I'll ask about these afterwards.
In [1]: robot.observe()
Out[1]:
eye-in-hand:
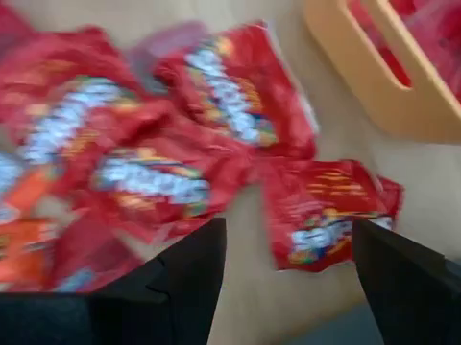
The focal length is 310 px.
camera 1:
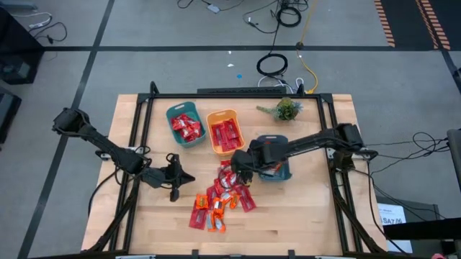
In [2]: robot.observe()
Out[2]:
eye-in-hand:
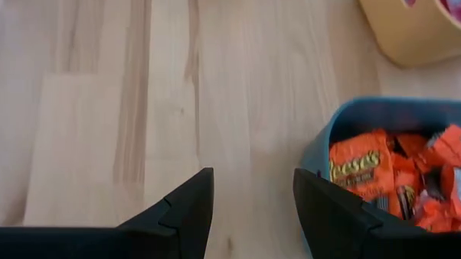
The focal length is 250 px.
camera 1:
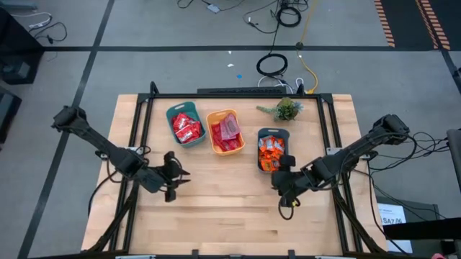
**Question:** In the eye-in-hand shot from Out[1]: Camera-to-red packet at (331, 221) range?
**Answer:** That's 16.0 cm.

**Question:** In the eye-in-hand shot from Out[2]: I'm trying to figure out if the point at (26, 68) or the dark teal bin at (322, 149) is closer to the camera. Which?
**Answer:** The dark teal bin at (322, 149) is nearer the lens.

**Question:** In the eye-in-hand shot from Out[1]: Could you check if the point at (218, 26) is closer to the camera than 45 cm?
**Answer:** yes

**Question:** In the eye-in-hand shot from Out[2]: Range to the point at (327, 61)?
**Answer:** That's 25.9 cm.

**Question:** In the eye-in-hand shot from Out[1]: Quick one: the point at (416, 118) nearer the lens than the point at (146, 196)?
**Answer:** yes

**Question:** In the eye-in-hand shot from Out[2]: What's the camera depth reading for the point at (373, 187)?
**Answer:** 18.1 cm, roughly.

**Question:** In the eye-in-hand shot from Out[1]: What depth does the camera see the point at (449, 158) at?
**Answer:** 17.7 cm, roughly.

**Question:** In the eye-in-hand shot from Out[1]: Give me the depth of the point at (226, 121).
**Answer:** It's about 16.3 cm away.

